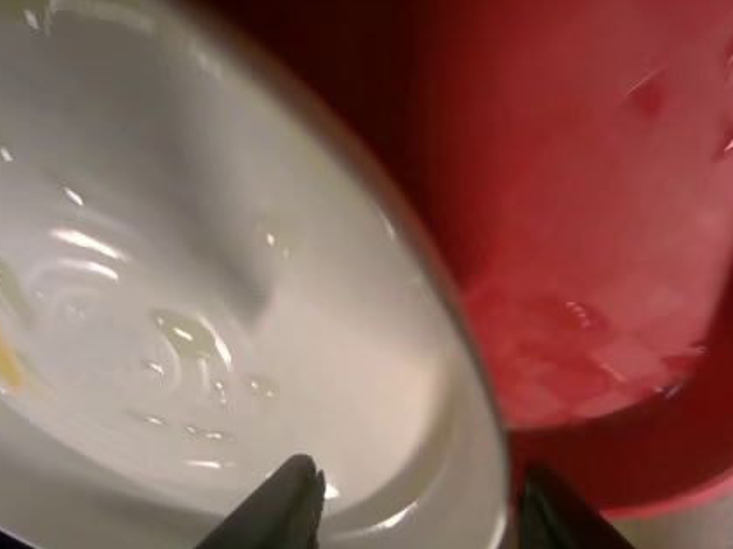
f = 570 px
Looking at the gripper, is the red tray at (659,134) off to its left or its right?
Answer: Right, that's it.
How much distance separates the camera from the red tray?
Answer: Depth: 0.082 m.
